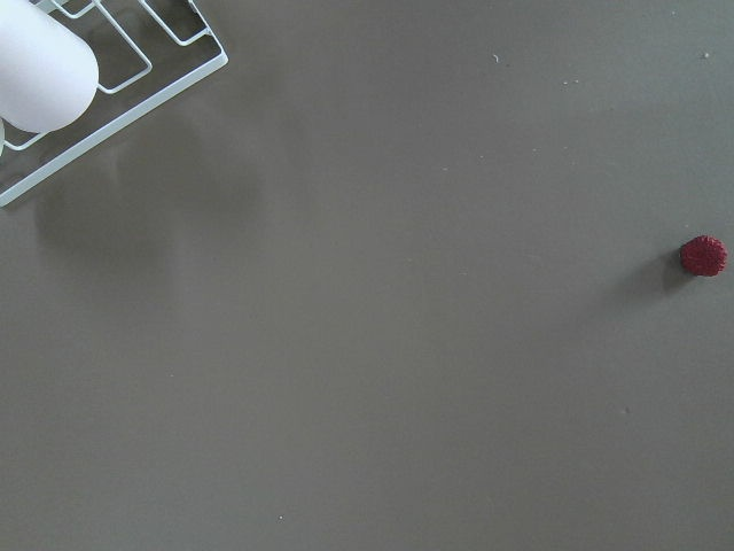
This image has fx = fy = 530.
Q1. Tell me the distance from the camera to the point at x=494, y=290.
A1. ~16.6in

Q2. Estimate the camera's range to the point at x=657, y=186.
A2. ~16.9in

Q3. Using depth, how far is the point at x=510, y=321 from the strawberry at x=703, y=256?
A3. ~6.0in

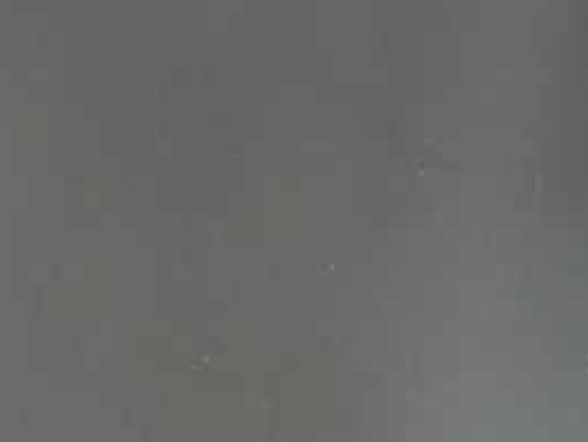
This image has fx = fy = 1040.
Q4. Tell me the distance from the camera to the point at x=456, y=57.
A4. ~13.8in

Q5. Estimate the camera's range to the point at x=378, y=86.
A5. ~13.9in

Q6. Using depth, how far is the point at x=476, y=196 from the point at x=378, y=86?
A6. ~2.0in

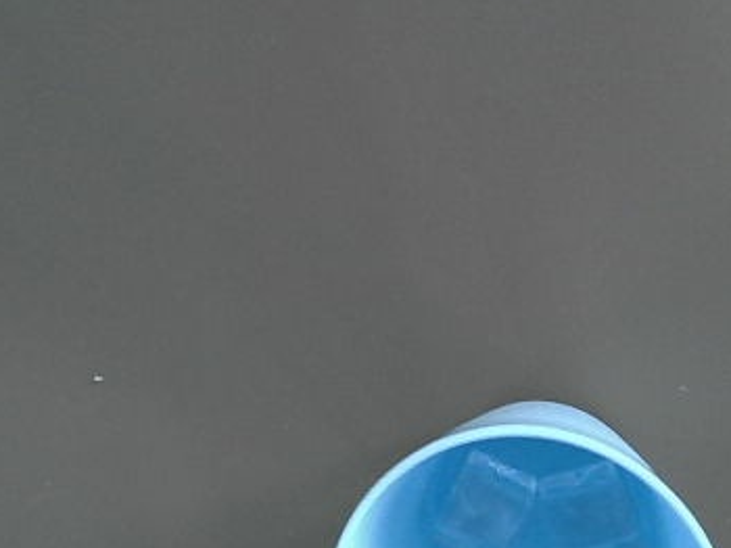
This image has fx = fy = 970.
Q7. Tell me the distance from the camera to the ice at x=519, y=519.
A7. ~10.2in

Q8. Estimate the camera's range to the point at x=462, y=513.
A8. ~10.4in

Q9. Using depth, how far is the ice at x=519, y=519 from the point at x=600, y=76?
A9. ~4.8in

